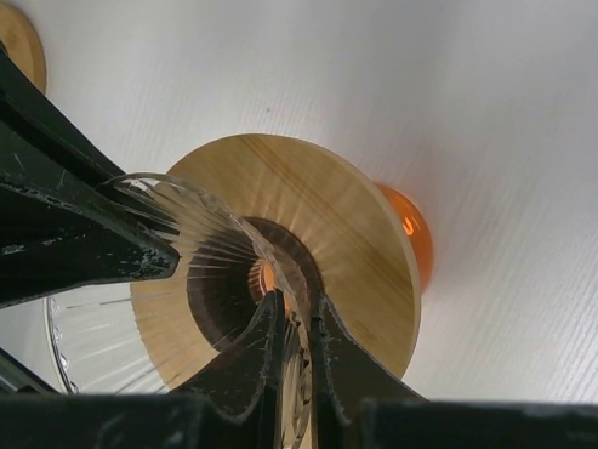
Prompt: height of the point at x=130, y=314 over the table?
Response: It's 14.6 cm up.

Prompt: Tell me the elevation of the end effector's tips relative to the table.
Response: The tips are 15.4 cm up.

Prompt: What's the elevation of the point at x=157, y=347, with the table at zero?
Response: It's 14.1 cm up.

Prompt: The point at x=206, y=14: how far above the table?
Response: It's 0.0 cm up.

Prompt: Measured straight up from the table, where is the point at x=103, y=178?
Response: It's 18.5 cm up.

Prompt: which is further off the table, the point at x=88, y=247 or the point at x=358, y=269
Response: It's the point at x=88, y=247.

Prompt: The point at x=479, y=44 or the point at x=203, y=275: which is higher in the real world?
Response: It's the point at x=203, y=275.

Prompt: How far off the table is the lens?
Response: It's 28.5 cm up.

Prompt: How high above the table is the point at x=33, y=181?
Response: Its height is 21.3 cm.

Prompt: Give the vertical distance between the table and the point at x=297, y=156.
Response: Its height is 13.7 cm.

